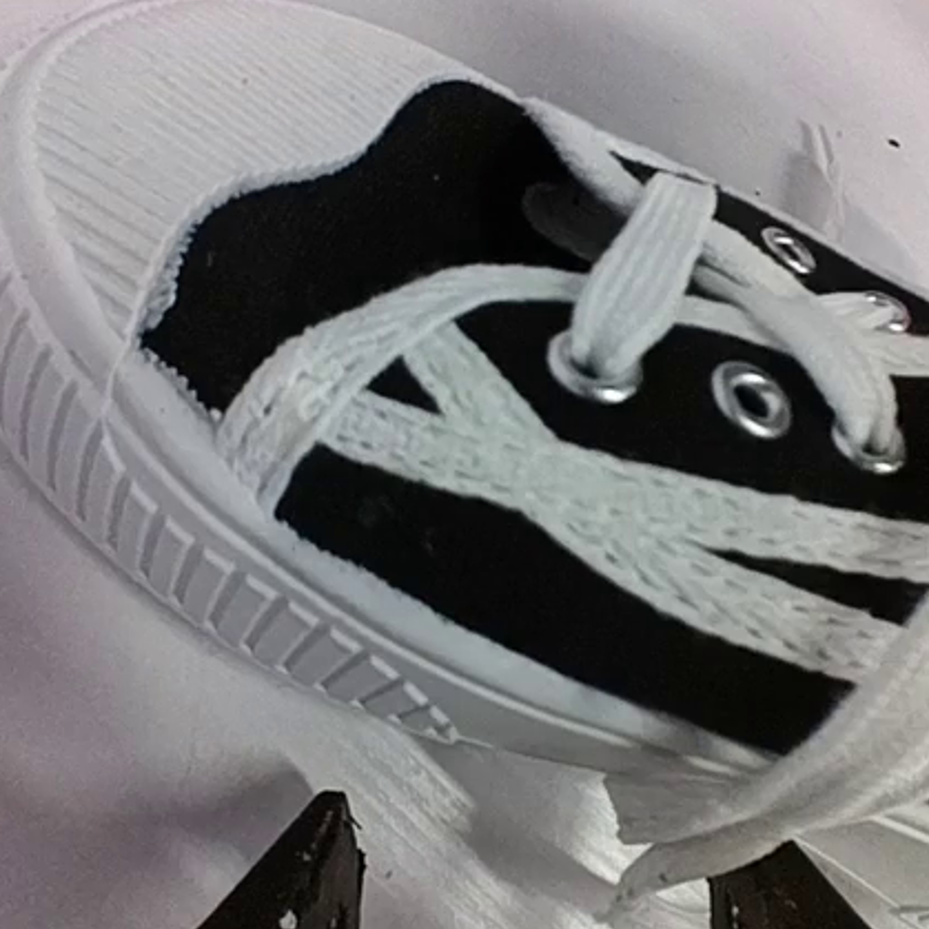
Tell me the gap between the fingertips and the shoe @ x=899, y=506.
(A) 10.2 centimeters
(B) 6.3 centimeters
(B) 6.3 centimeters
